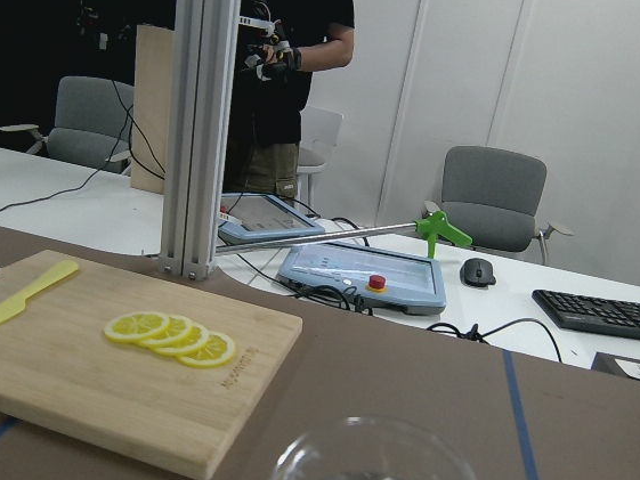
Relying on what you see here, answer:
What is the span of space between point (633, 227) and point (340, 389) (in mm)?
2338

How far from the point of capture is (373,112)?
2448 millimetres

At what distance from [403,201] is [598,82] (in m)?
0.98

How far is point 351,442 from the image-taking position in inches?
9.83

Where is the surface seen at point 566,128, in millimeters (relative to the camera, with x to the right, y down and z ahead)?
(1087, -494, 2309)

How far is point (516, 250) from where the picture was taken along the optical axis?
2.29 m

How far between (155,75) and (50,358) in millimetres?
956

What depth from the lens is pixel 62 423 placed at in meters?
0.39

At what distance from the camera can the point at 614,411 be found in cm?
53.8

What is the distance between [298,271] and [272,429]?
1.648 ft

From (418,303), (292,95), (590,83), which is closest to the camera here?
(418,303)

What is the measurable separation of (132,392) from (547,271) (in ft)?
3.48

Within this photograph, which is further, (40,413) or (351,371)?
(351,371)

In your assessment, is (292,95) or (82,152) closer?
(292,95)

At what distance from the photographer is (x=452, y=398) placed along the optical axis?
516 mm

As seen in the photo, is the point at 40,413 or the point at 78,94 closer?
the point at 40,413

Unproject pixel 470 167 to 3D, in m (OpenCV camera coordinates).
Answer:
(0.648, -0.315, 2.261)

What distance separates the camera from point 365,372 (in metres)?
0.54

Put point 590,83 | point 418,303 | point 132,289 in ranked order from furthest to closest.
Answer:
1. point 590,83
2. point 418,303
3. point 132,289

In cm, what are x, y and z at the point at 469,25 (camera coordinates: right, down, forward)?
(64.5, -92.7, 225.9)

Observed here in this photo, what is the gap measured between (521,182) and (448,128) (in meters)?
0.41

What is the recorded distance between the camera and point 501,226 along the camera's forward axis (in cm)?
224.1

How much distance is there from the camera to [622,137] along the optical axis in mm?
2274
